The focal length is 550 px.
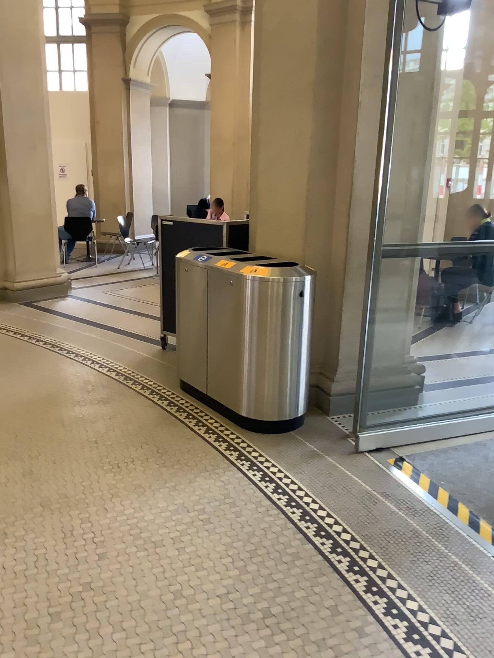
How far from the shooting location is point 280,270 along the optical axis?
3.18 meters

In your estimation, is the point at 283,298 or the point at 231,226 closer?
the point at 283,298

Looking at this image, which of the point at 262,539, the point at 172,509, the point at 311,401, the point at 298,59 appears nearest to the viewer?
the point at 262,539

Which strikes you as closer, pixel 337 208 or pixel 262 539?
pixel 262 539

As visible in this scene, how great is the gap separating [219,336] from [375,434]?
1137 mm

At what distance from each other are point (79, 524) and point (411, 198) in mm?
2737

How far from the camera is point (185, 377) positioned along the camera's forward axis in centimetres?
397

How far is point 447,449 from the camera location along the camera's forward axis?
3.21 meters

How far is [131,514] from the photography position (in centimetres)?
253

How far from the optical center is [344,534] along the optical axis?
2.42 m

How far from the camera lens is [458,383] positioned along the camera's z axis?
4.27m

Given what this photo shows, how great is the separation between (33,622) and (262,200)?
116 inches

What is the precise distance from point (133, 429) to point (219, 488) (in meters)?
0.85

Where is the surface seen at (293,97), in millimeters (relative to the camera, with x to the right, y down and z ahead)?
(287, -1456, 3477)

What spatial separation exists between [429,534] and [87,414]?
2.21 metres

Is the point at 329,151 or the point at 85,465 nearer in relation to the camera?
the point at 85,465

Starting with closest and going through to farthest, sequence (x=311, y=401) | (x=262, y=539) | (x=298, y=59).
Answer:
(x=262, y=539)
(x=298, y=59)
(x=311, y=401)

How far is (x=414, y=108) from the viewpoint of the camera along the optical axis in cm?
339

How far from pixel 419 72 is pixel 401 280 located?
4.29ft

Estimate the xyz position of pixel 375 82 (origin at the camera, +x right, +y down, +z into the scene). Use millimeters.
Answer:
(670, -1287, 2879)

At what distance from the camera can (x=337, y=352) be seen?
364cm

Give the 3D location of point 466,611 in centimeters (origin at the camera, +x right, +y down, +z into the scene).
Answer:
(80, 105, 201)

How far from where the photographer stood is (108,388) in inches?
158
